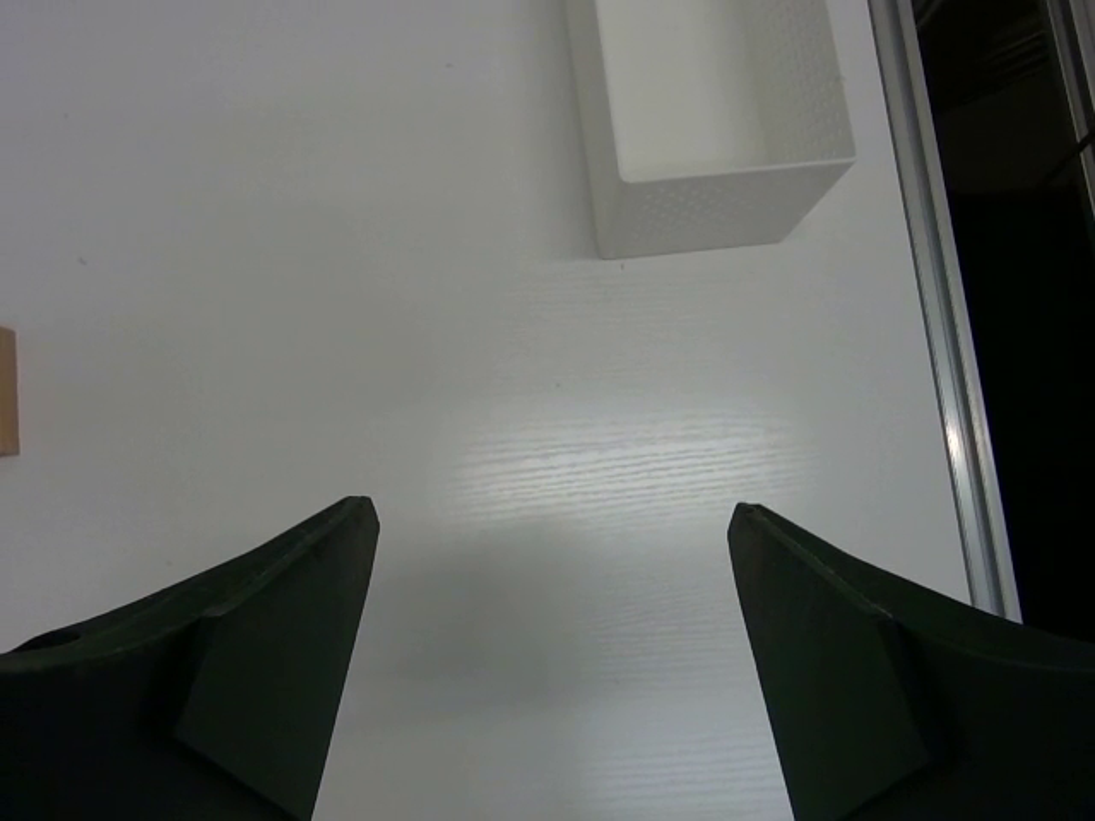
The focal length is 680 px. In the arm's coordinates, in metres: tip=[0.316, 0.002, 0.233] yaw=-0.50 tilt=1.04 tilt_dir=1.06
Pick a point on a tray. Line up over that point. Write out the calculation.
Tray: pixel (721, 212)
Spot straight below the gripper: (546, 532)
Gap right in the image ≈ 0.095 m
Gap up in the image ≈ 0.170 m
Image right, in the arm's axes = (cos(yaw), sin(yaw)) = (cos(-0.50), sin(-0.50)) = (0.878, -0.479)
Image up, in the arm's axes = (-sin(yaw), cos(yaw)) = (0.479, 0.878)
Move = gap right · image right + gap up · image up = 0.095 · (0.878, -0.479) + 0.170 · (0.479, 0.878) = (0.165, 0.104) m
Goal = tip + move = (0.316, 0.002) + (0.165, 0.104) = (0.481, 0.106) m
Length of the move = √(0.165² + 0.104²) = 0.195 m
Lined up before the move (within 0.02 m)? 0.195 ≥ 0.02, so no
